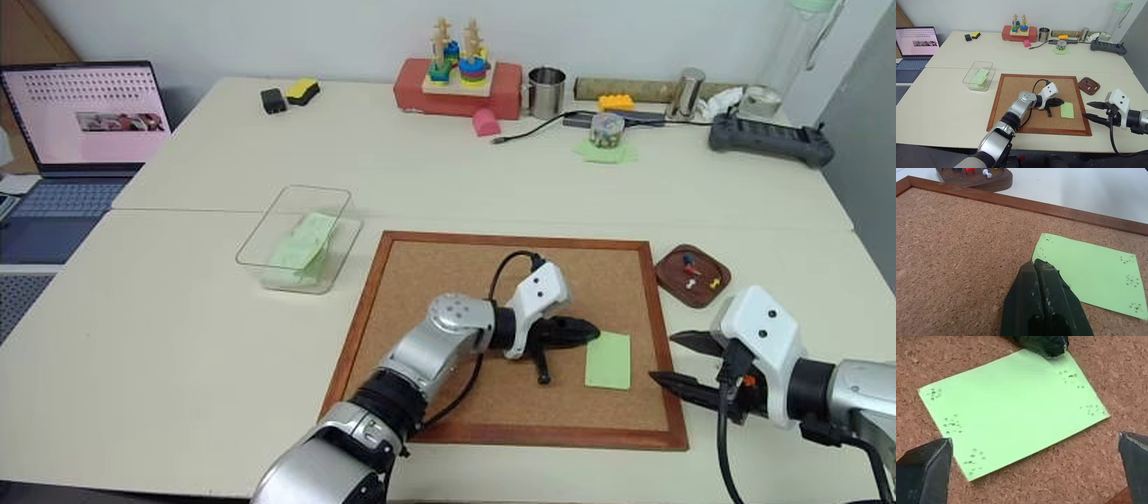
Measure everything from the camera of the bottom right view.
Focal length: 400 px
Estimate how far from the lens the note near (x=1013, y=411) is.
The note near (x=1013, y=411) sits about 18.7 cm away.
